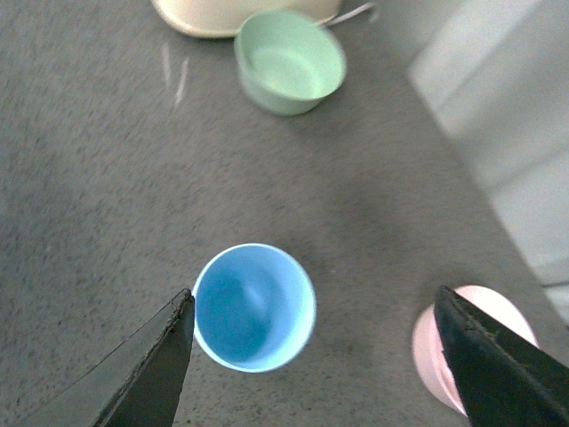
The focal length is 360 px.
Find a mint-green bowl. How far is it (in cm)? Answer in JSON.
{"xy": [291, 60], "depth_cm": 42.4}
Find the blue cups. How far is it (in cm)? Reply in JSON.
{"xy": [255, 307], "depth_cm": 30.4}
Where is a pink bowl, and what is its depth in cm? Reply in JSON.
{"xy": [428, 352], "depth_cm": 31.6}
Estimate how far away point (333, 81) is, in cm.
38.6
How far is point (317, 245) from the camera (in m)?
0.35
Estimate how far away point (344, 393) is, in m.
0.31
